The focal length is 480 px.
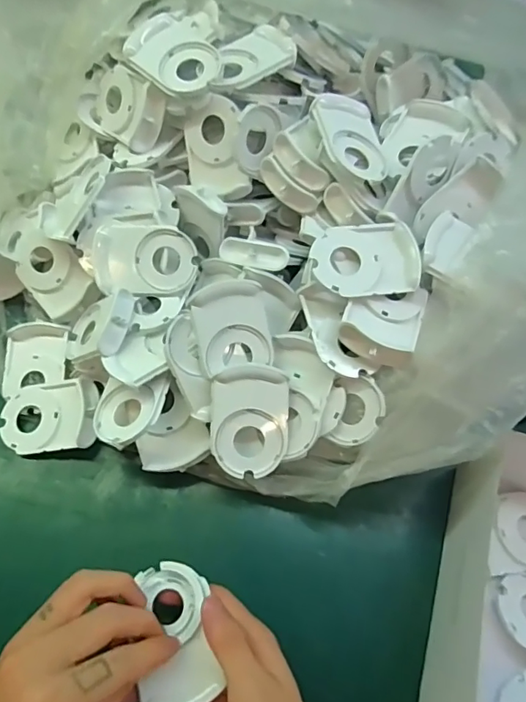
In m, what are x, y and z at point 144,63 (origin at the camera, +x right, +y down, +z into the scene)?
(-0.100, -0.241, 0.401)

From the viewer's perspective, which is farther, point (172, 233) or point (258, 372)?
point (172, 233)

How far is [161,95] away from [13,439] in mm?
319

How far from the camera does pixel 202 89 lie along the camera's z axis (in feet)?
1.306

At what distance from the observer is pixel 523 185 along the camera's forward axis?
0.382 m

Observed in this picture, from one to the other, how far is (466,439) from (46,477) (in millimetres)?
323

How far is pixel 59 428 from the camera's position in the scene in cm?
40.5

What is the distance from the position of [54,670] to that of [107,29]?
18.92 inches

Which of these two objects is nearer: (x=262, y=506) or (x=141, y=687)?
(x=141, y=687)

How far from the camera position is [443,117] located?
40.5 cm

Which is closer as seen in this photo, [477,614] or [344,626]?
[477,614]

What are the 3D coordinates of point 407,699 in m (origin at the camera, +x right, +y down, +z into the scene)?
(0.099, 0.240, 0.339)

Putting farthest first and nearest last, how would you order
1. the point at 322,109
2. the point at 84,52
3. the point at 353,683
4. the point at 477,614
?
the point at 84,52 > the point at 322,109 > the point at 353,683 > the point at 477,614

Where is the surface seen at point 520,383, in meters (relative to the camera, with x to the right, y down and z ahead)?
(0.171, 0.021, 0.323)

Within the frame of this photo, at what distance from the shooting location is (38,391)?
42.0 centimetres

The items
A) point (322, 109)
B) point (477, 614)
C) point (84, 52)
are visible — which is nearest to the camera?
point (477, 614)

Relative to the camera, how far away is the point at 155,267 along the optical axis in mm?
409

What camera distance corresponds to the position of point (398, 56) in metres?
0.454

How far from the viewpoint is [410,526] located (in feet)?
1.303

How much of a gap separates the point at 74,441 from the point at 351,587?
0.245m

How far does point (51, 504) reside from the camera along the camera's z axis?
38.9cm

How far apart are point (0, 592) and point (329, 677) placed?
0.247 metres

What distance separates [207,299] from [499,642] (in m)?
0.325
